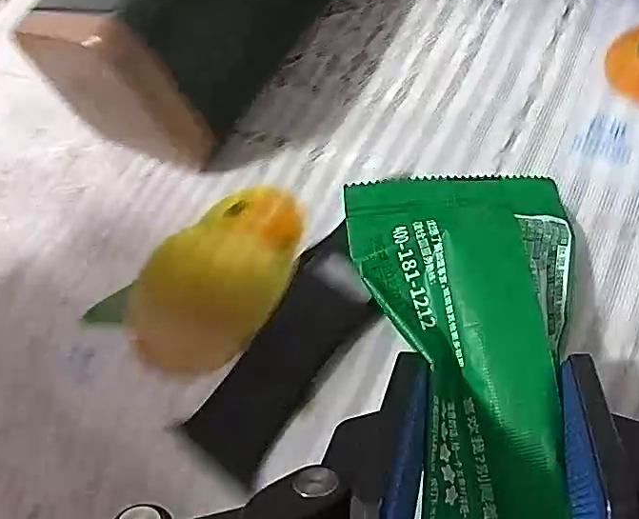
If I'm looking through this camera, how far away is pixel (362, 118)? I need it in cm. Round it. 18 centimetres.
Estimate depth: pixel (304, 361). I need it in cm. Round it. 15 centimetres.
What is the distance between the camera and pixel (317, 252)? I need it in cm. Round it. 16 centimetres.
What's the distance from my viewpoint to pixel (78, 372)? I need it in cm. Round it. 18 centimetres.
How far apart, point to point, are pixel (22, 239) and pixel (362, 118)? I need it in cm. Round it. 15 centimetres.
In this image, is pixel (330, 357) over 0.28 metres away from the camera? No.
